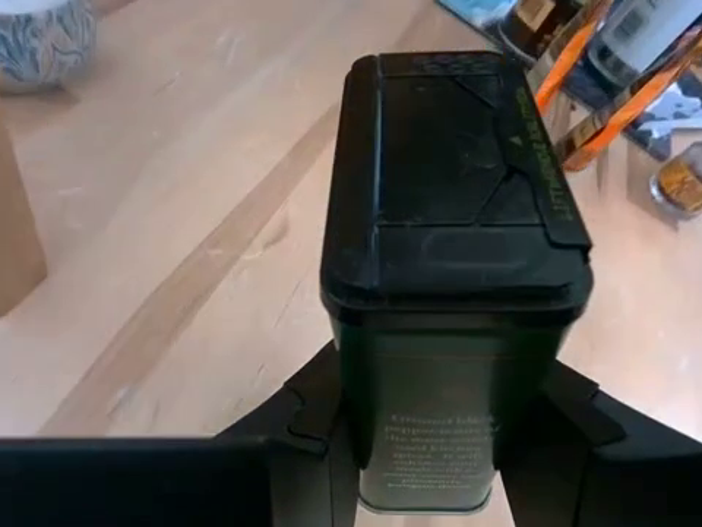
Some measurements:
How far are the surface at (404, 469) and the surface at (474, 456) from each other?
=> about 1.4 centimeters
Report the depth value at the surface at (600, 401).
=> about 6.7 centimeters
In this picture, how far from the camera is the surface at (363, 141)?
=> about 7.5 centimeters
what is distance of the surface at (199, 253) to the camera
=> about 18.0 centimeters
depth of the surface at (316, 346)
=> about 17.7 centimeters
